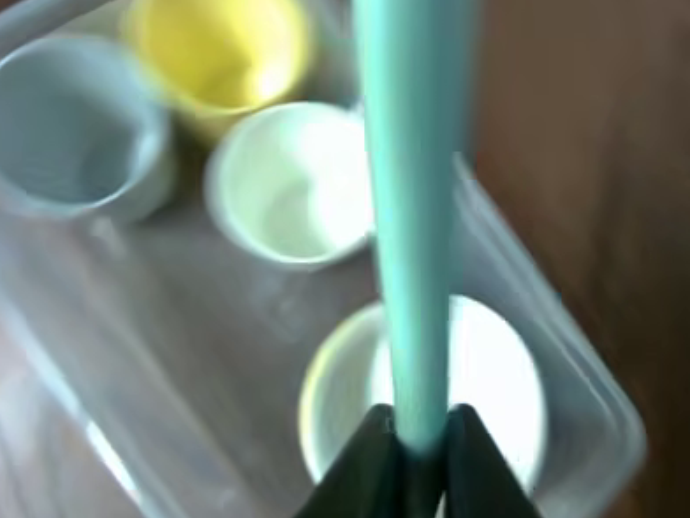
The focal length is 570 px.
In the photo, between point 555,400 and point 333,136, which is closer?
point 333,136

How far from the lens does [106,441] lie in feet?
1.08

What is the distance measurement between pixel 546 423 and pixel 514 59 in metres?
0.24

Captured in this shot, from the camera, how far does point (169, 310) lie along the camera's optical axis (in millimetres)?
340

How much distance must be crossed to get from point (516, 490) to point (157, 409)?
0.982 feet

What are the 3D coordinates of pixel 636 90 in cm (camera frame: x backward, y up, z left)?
(-37.8, 11.9, -20.6)

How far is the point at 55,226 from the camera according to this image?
0.34 m

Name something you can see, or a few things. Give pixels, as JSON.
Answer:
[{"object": "pale teal spoon", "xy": [419, 136]}]

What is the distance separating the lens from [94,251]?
342 millimetres

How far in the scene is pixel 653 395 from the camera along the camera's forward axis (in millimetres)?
349

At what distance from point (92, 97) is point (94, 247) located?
3.65 inches

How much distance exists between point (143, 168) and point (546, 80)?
10.41 inches

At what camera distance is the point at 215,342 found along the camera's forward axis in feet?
1.11

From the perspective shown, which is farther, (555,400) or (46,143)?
(555,400)

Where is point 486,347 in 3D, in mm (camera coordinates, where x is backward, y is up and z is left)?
(-275, -44, -70)

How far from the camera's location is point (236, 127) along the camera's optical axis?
0.27 m

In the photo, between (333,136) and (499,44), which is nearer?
(333,136)

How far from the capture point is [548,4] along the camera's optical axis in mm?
384
